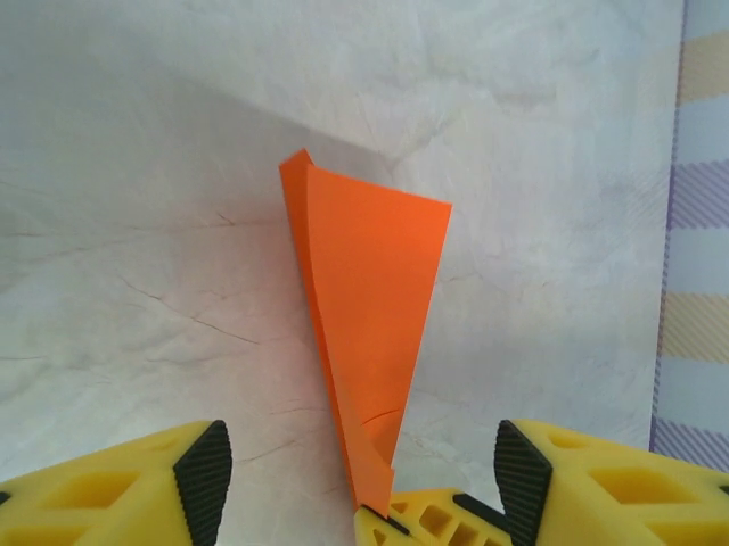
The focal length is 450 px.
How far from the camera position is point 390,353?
213 mm

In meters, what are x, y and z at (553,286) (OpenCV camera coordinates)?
(0.158, 0.009, 0.362)

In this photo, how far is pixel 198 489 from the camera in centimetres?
7.8

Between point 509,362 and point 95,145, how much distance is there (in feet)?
0.934

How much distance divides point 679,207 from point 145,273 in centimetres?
67.2

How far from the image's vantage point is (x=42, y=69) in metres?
0.135

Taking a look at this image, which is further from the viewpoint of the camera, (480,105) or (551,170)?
(551,170)

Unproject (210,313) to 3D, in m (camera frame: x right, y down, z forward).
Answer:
(-0.058, 0.015, 0.174)

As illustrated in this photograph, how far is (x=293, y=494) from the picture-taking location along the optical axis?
0.670 feet

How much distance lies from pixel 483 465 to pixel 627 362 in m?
0.274

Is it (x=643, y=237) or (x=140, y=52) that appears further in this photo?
(x=643, y=237)

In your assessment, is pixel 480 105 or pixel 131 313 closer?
pixel 131 313

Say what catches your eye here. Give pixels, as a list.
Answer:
- plane [370,307]

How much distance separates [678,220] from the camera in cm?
59.3

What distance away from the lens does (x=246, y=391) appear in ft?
0.610

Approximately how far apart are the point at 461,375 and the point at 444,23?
0.699ft

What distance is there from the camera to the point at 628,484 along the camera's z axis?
6.9cm

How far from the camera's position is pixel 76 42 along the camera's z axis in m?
0.141
